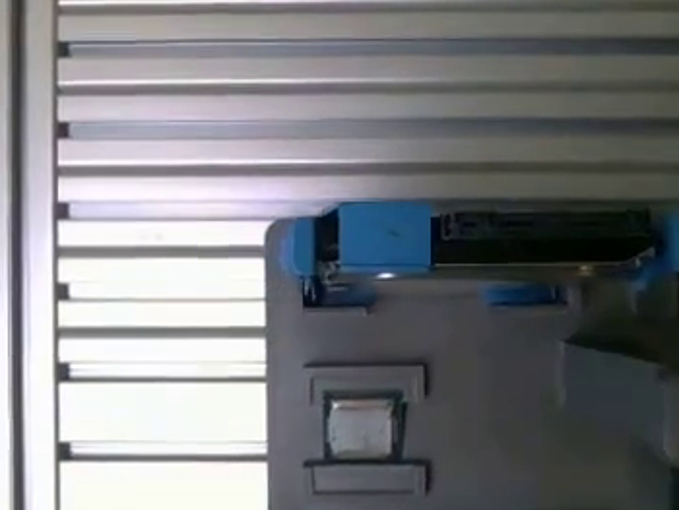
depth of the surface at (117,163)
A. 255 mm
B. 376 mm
B.
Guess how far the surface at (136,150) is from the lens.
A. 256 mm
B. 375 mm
B.
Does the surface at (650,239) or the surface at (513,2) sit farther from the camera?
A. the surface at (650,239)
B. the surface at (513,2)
B.
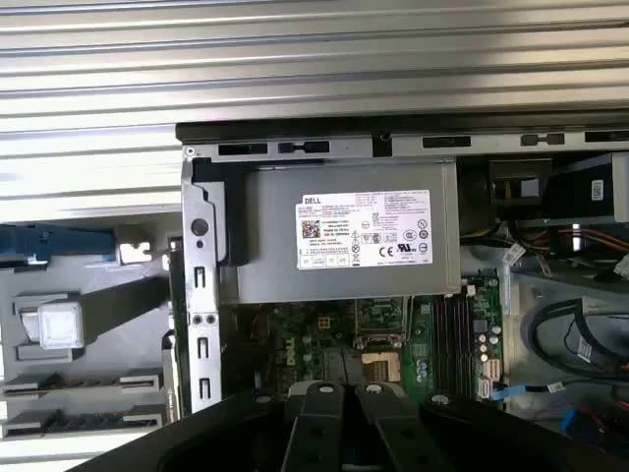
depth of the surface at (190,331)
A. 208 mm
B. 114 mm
A.
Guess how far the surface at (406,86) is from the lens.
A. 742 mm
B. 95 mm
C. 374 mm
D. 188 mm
C.
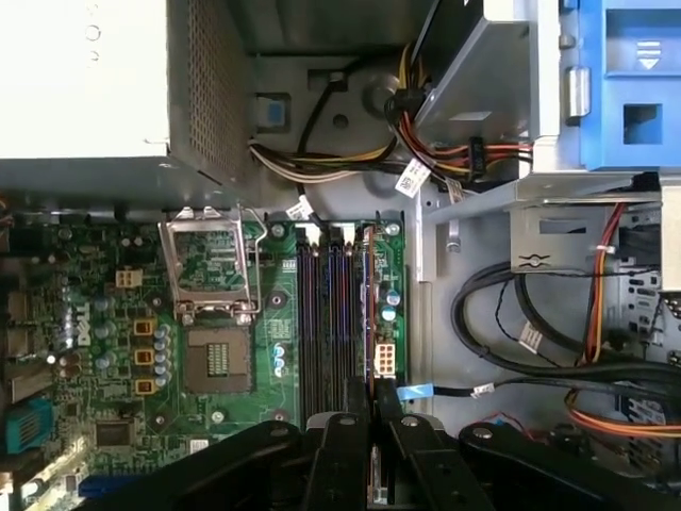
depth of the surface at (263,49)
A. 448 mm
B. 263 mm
B.
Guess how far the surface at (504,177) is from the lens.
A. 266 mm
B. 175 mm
A.
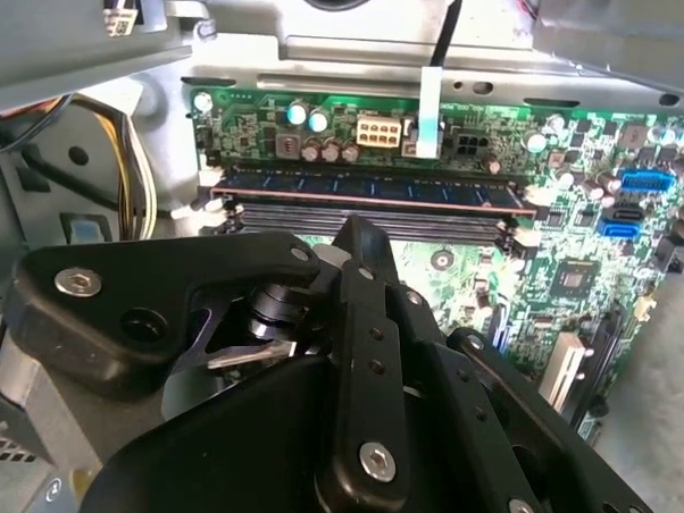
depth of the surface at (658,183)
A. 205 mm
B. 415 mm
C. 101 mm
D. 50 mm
A.
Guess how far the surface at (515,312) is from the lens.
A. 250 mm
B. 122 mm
A.
